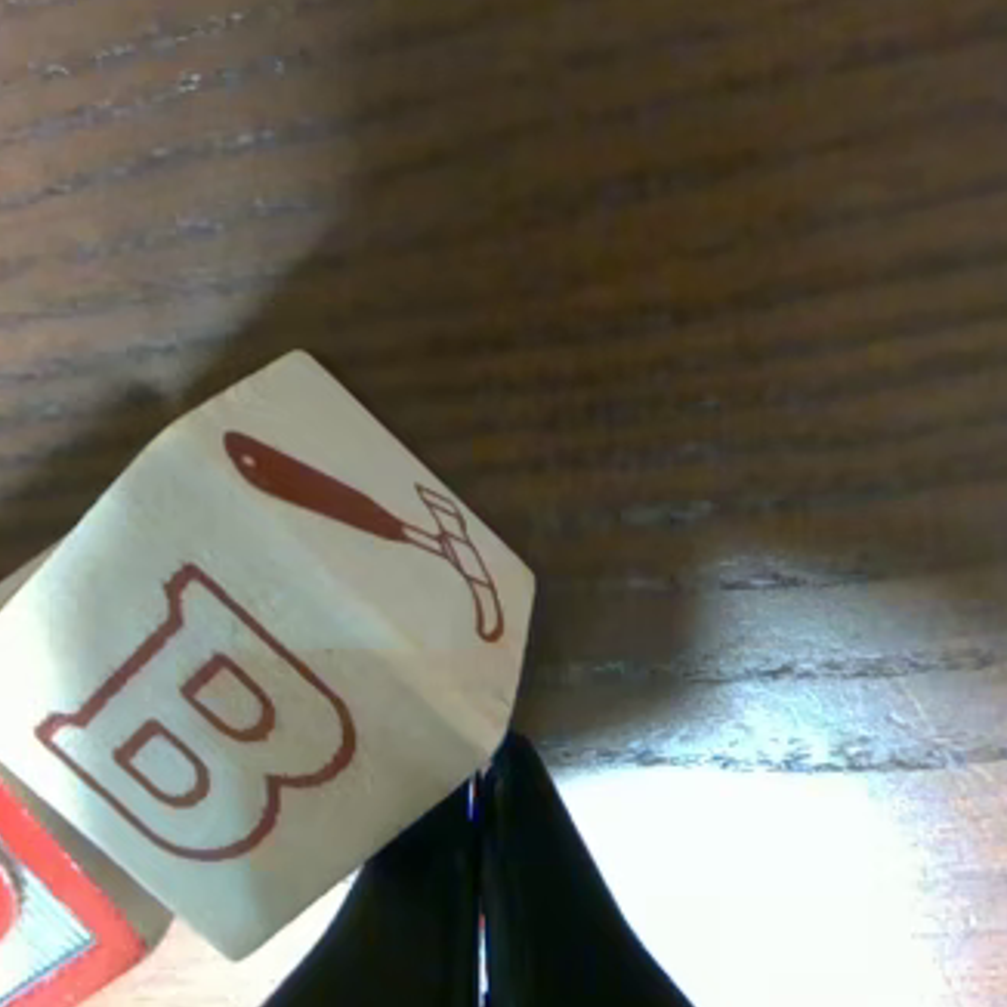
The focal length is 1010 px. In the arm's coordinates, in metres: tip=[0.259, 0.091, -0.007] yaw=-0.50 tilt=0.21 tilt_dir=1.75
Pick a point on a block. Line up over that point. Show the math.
Block: at (236, 681)
Spot straight below the gripper: (473, 775)
Offset right in the image ≈ -0.011 m
Offset up in the image ≈ 0.027 m
Image right, in the arm's axes = (cos(yaw), sin(yaw)) = (cos(-0.50), sin(-0.50)) = (0.878, -0.479)
Image up, in the arm's axes = (-sin(yaw), cos(yaw)) = (0.479, 0.878)
Move = offset right × image right + offset up × image up = -0.011 × (0.878, -0.479) + 0.027 × (0.479, 0.878) = (0.003, 0.029) m
Target = tip + move = (0.259, 0.091) + (0.003, 0.029) = (0.262, 0.120) m
Length of the move = √(0.003² + 0.029²) = 0.029 m
Lined up before moving (within 0.02 m)? 0.029 ≥ 0.02, so no
